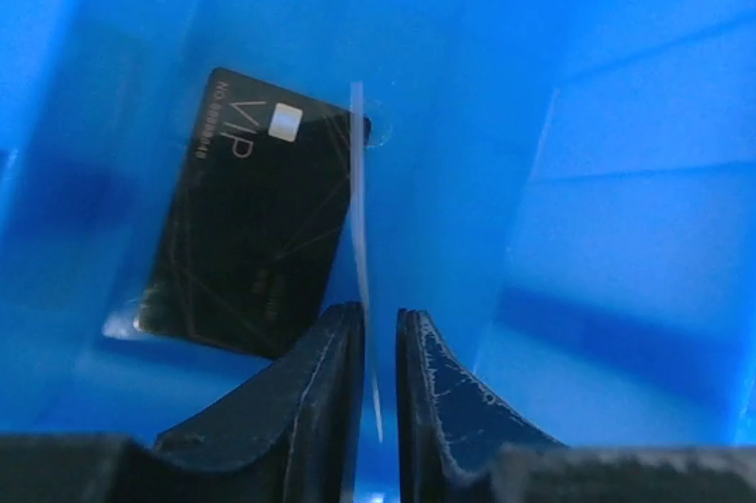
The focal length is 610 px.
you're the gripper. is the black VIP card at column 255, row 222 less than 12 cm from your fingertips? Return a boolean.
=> true
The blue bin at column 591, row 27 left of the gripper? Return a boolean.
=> false
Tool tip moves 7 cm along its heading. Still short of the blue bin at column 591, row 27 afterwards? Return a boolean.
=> true
